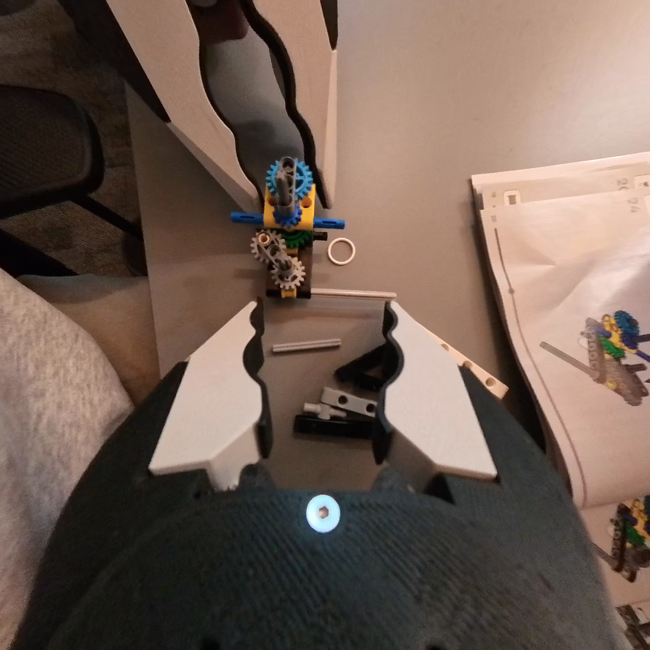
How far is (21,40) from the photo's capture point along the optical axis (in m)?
0.87

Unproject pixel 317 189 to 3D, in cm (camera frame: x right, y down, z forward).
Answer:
(-0.4, -7.4, 14.9)

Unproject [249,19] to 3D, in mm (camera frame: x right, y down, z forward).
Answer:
(-30, -121, 108)

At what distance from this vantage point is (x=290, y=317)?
0.16 metres

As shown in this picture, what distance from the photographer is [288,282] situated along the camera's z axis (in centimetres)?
13.9

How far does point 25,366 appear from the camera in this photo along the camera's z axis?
153 mm

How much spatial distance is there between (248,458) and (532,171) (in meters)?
0.22

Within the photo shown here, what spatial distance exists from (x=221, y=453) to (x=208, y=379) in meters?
0.03

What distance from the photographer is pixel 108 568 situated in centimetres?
4.5

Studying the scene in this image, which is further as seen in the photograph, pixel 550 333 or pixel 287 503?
pixel 550 333

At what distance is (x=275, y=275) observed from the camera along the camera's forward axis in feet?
0.46

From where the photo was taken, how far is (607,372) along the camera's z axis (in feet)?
0.46

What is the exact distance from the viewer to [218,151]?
12.2cm

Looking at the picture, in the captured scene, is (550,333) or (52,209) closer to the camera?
(550,333)

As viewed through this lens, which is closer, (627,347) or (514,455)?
(514,455)

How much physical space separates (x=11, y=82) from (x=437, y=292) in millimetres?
1465

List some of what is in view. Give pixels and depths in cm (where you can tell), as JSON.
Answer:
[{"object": "black beam", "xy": [330, 427], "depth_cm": 14.9}, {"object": "white ring", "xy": [340, 250]}, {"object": "grey holed beam", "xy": [346, 401], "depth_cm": 15.4}, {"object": "grey axle", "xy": [306, 344], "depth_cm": 15.5}, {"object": "assembly", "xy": [286, 225], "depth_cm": 13.0}]

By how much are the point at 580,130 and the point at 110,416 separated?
1.128ft
